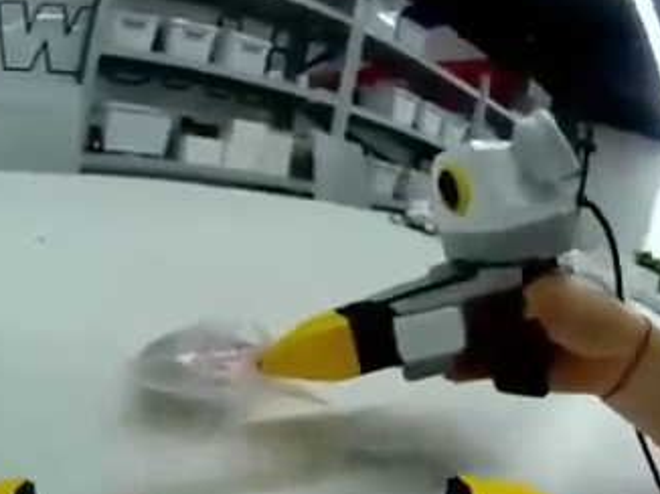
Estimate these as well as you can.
Between the surface at (567, 432) and the surface at (399, 110), which is at greater depth? Use a full sentence. -> For the surface at (567, 432) versus the surface at (399, 110), the deeper object is the surface at (399, 110).
Tell me whether the surface at (602, 377) is closer to the camera than the surface at (219, 43). -> Yes
distance from camera to the surface at (98, 294) (m)? Use a full sentence. -> From the viewpoint of this photo, the surface at (98, 294) is 0.306 m away.
Range to the surface at (511, 191) (m)? Tell me briefly. -> The surface at (511, 191) is at a depth of 0.201 m.
From the surface at (98, 294), how far is the surface at (399, 110) (m)? Use a full sentence. -> The surface at (399, 110) lies at a distance from the surface at (98, 294) of about 2.843 m.
How far into the scene is the surface at (211, 140), counting from the camera (m)? Use a full sentence. -> From where the picture was taken, the surface at (211, 140) is about 2.263 m away.
What distance is there between the surface at (211, 140) and the surface at (602, 377) (m)? Use a full sentence. -> A string stretched from the surface at (211, 140) to the surface at (602, 377) would measure 2.307 m.
need distance the surface at (511, 191) to the surface at (219, 43)
Report lengths in m. Use a full sentence. -> The estimated distance from the surface at (219, 43) to the surface at (511, 191) is 2.379 m.
